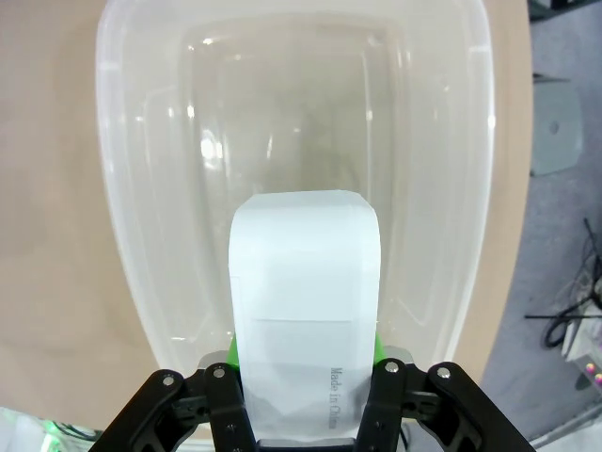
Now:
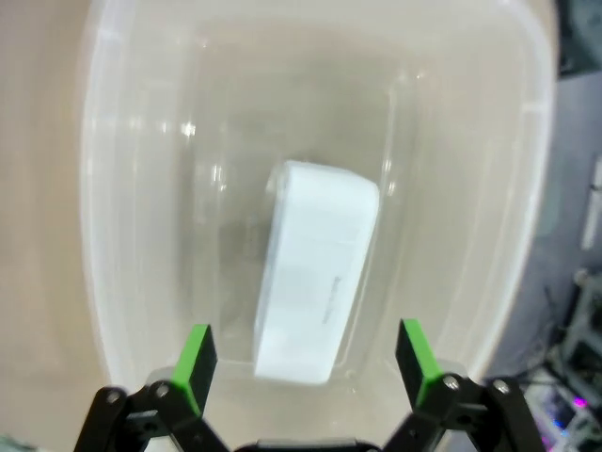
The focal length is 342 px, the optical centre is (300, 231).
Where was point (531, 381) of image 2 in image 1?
[583, 316]
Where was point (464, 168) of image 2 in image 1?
[436, 110]
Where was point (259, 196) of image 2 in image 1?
[260, 163]
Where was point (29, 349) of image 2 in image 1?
[87, 330]
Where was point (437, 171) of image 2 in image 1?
[416, 116]
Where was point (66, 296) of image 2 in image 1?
[113, 276]
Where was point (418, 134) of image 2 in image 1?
[393, 85]
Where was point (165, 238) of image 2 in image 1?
[187, 212]
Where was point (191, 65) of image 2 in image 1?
[181, 64]
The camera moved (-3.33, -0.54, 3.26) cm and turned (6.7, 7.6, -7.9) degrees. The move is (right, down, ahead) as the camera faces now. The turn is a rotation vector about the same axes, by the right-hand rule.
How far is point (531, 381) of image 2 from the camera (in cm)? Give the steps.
In image 1: (583, 316)
Lens distortion: too large to triangulate
Estimated depth ~ 166.2 cm
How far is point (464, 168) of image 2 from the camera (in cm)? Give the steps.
In image 1: (436, 110)
Lens distortion: too large to triangulate
Estimated depth ~ 20.7 cm
